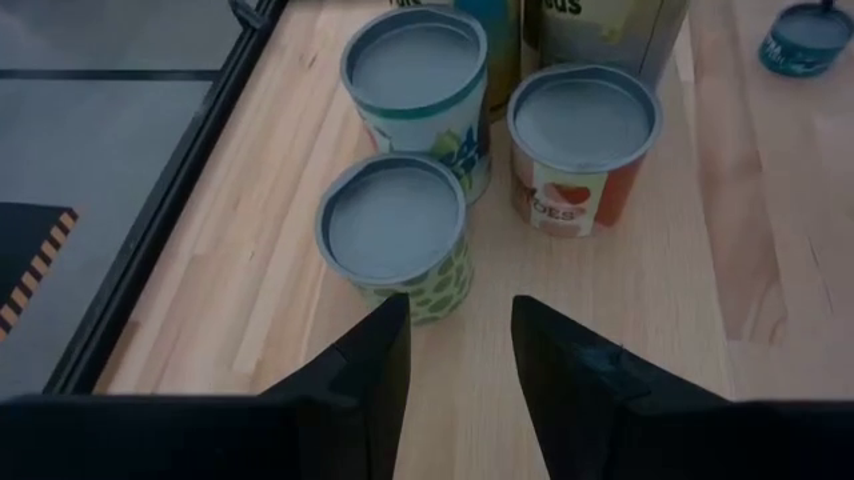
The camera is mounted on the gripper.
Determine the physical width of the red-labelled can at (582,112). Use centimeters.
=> Around 5.5 cm, I'd say.
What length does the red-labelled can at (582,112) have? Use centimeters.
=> Roughly 8.0 cm.
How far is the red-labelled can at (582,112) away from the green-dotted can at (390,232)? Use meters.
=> They're about 0.102 m apart.
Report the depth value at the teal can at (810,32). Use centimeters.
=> It's roughly 40.0 cm from the lens.
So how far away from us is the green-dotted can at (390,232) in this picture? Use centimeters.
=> About 18.4 cm from the camera.
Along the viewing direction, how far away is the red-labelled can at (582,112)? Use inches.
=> Approximately 7.7 in.
